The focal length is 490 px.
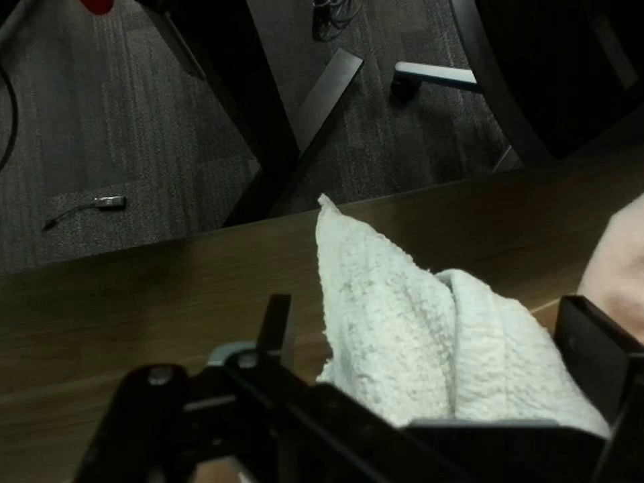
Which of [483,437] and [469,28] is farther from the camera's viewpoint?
[469,28]

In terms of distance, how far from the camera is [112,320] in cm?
44.1

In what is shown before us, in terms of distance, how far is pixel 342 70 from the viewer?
1158 mm

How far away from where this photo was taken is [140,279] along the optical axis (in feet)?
1.46

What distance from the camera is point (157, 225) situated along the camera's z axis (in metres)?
1.21

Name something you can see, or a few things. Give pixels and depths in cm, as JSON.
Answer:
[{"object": "white cloth", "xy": [392, 335], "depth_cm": 16.4}]

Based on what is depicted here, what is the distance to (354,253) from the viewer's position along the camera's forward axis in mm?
203

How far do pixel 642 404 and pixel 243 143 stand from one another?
1186mm

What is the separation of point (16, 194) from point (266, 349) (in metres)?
1.35

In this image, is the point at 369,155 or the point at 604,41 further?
the point at 369,155

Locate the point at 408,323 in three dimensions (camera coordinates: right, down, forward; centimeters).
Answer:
(3.0, 2.8, 16.8)

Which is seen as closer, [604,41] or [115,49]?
[604,41]

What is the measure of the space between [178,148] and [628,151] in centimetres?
102.5

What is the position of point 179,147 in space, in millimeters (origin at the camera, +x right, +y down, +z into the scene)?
(-353, -232, 1231)

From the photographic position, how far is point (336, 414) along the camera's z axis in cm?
8.9

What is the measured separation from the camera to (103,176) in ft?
4.05

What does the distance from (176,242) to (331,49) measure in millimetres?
929

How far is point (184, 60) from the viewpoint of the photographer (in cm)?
38.2
